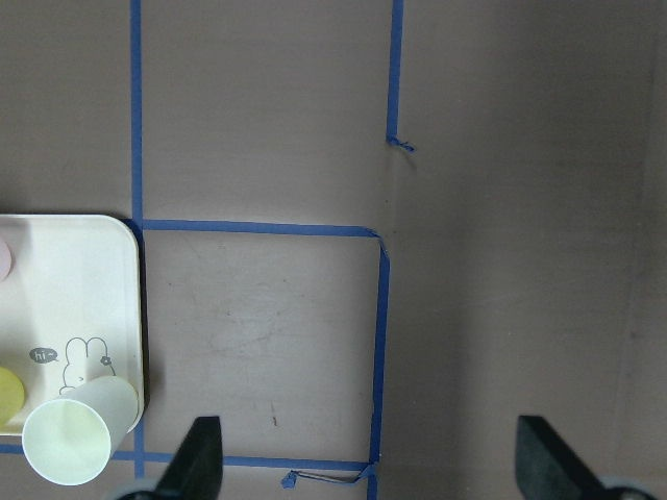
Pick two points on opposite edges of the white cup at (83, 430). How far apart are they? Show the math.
True size ≈ 7.4 cm
Opposite edges: (66, 393), (102, 469)
Apparent size = √((102 − 66)² + (469 − 393)²) = 84 px
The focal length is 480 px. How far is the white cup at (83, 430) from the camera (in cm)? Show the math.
Depth = focal length × true size ÷ apparent size = 480 × 7.4 ÷ 84 = 42.3 cm
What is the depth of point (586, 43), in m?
0.439
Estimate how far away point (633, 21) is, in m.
0.436
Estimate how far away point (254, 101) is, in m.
0.452
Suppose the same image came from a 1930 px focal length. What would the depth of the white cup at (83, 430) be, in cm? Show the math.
Depth = focal length × true size ÷ apparent size = 1930 × 7.4 ÷ 84 = 170.0 cm
